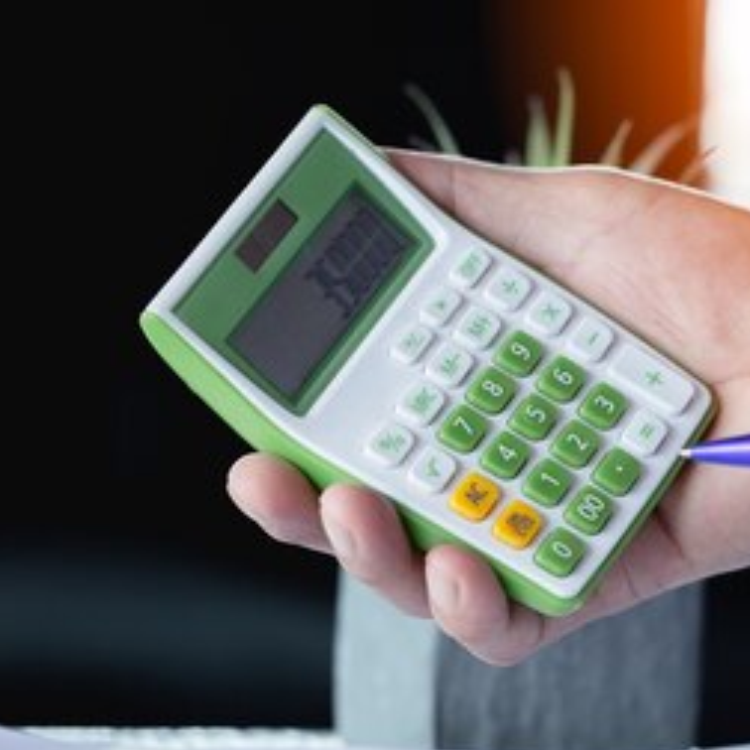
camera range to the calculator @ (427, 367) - 0.950m
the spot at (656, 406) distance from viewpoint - 0.978m
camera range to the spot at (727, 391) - 1.016m
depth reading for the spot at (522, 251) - 1.015m
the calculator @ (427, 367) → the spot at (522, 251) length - 0.075m
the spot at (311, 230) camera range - 0.947m
